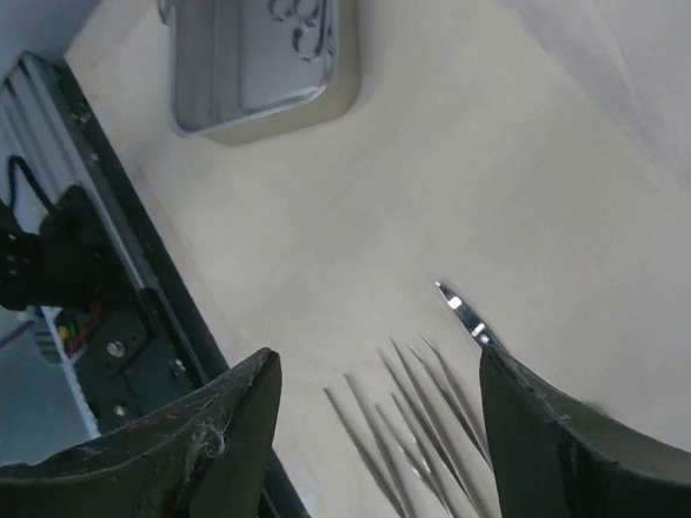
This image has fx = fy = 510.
from the fingertips, is the scissors at (x=314, y=22) under 80 cm away
yes

